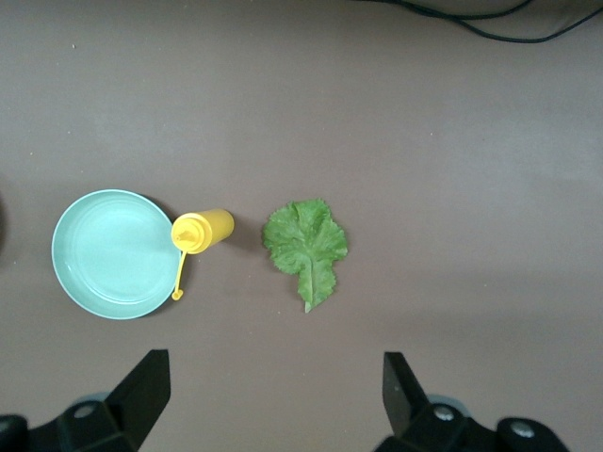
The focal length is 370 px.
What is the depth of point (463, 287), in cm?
55.6
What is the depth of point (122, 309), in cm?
56.0
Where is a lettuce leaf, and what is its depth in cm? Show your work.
Position in the image: (305, 240)
Opposite edges: (282, 207), (335, 286)
Span in the image = √((335 - 282)² + (286 - 207)²) = 95 px
Physical span ≈ 14.4 cm
Depth = focal length · physical span / span in the image = 370 · 14.4 / 95 = 56.1 cm
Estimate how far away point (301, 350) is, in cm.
57.6
